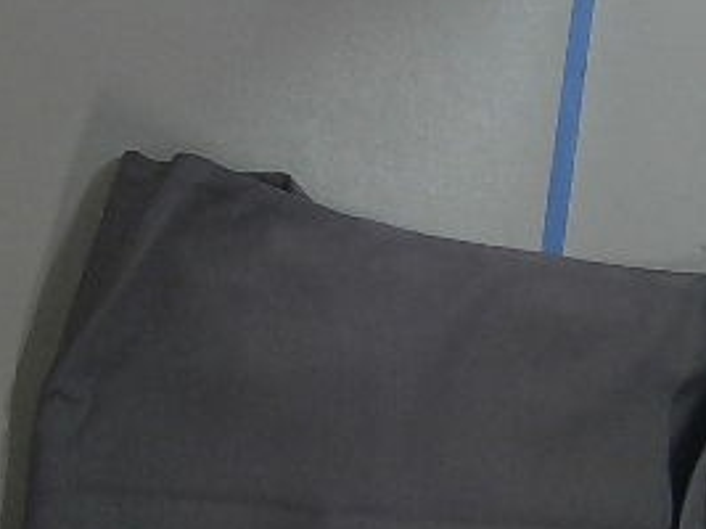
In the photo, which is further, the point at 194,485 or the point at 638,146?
the point at 638,146

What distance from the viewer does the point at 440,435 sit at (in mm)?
424

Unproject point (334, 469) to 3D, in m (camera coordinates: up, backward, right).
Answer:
(-0.068, -0.404, -0.006)

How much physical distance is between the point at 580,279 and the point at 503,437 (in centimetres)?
7.2

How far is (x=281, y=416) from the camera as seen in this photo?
0.40m

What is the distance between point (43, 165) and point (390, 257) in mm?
121

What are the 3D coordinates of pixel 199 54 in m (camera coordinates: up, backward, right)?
(0.069, -0.413, -0.051)

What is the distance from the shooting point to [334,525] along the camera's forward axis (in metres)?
0.40

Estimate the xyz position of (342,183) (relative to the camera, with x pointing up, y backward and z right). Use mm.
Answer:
(28, -428, -4)

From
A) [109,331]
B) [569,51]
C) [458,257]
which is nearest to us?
[109,331]

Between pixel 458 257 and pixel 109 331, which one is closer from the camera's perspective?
pixel 109 331

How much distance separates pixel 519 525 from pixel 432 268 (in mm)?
96

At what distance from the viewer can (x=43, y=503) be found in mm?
358

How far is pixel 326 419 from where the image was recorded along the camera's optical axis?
406 millimetres

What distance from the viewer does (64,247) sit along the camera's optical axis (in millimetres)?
379

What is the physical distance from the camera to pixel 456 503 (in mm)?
422

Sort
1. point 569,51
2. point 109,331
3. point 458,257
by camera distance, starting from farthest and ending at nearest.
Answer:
1. point 569,51
2. point 458,257
3. point 109,331

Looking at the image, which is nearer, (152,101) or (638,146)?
(152,101)

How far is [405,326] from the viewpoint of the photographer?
42.7 centimetres

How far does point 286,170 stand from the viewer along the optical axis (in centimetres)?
42.0

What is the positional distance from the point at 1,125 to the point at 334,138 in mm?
113

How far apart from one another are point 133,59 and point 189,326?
0.09m

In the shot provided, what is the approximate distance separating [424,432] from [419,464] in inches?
0.44
